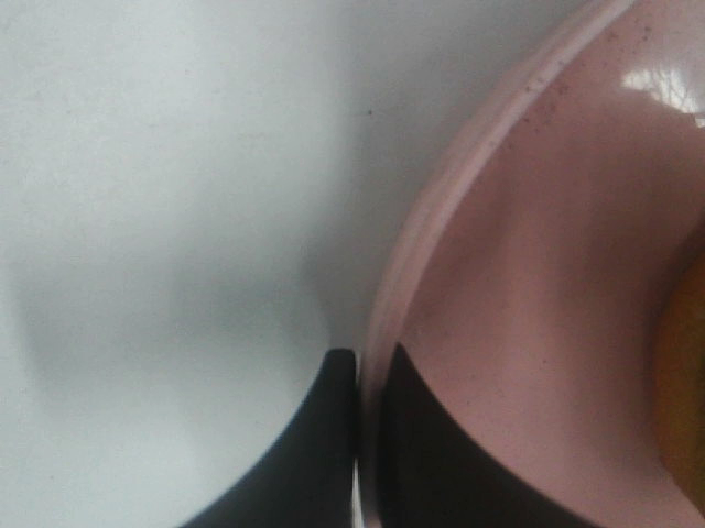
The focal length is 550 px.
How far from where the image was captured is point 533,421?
0.436 ft

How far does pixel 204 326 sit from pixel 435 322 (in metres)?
0.055

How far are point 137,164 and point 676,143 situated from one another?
0.115m

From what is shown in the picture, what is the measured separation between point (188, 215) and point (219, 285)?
0.018 metres

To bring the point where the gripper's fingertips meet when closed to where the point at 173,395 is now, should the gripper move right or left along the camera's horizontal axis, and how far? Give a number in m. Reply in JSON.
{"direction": "left", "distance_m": 0.044}

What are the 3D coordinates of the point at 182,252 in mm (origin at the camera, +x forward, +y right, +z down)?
(127, -39, 2)

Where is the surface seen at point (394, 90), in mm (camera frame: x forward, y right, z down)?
(124, 9, -35)

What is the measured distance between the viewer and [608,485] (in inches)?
5.56

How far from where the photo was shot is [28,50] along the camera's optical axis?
11.1cm

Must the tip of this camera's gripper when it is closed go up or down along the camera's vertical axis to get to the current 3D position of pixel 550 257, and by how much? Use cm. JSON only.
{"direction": "up", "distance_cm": 2.8}

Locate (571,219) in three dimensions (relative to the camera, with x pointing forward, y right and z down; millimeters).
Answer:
(119, 47, -5)

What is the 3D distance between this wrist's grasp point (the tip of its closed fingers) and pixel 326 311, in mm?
23

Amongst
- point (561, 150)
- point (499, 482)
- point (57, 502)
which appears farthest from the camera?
point (57, 502)

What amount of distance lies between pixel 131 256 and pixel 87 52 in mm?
44

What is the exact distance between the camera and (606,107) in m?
0.112

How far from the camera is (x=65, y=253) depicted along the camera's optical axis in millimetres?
123

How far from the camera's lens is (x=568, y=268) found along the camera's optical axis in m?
0.122

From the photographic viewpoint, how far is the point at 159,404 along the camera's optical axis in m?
0.136

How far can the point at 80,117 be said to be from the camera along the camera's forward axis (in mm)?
116

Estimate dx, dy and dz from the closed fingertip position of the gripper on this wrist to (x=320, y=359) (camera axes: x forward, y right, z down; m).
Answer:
(0.019, -0.009, -0.002)

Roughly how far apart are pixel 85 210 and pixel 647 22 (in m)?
0.121

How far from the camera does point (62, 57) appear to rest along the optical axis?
112mm

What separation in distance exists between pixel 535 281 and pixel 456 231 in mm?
23

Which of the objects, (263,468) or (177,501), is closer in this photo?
(263,468)

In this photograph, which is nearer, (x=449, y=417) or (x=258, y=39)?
(x=449, y=417)

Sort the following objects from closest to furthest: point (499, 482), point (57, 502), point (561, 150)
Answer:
point (499, 482)
point (561, 150)
point (57, 502)

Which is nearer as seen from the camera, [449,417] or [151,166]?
[449,417]
